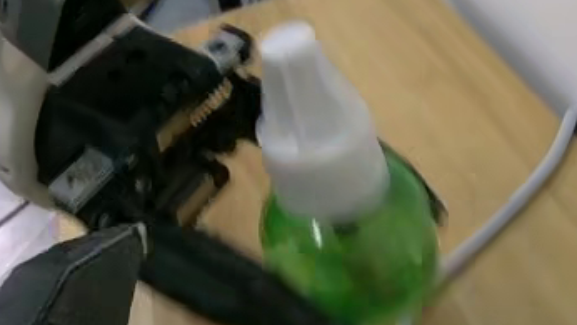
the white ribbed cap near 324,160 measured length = 5.0 cm
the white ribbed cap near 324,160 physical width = 2.8 cm
